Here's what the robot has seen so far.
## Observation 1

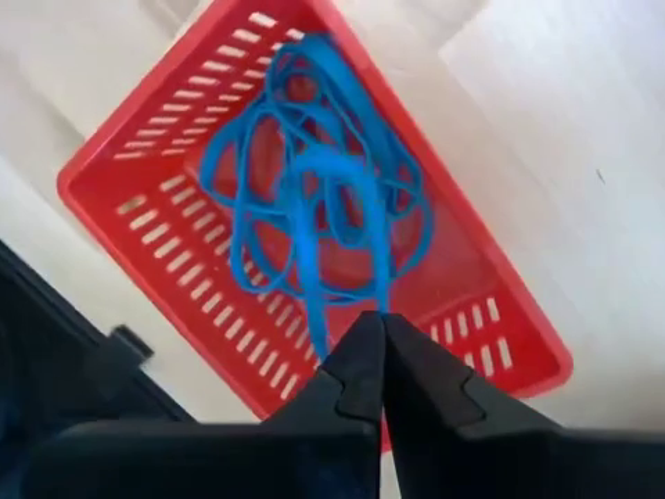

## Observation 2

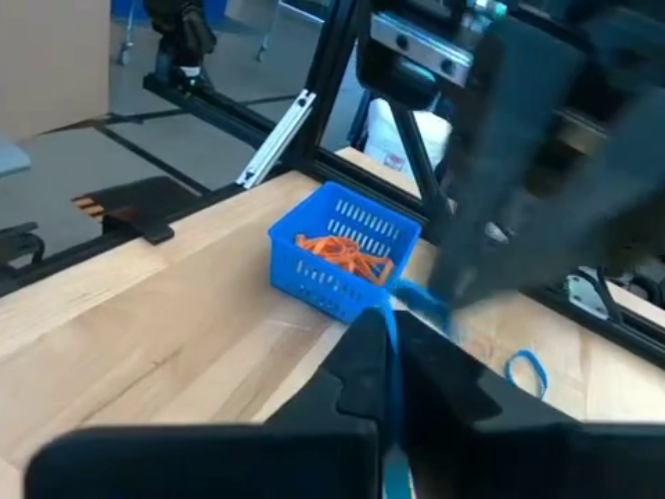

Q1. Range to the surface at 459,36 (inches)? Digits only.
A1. 6.2

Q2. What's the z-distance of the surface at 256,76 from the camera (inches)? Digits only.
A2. 127.2

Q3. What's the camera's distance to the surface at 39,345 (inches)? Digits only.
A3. 11.1

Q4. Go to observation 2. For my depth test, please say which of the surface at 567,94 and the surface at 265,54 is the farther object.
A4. surface at 265,54

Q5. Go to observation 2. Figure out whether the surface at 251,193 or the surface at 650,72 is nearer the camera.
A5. surface at 650,72

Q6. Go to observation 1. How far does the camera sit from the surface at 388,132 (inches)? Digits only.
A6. 6.4

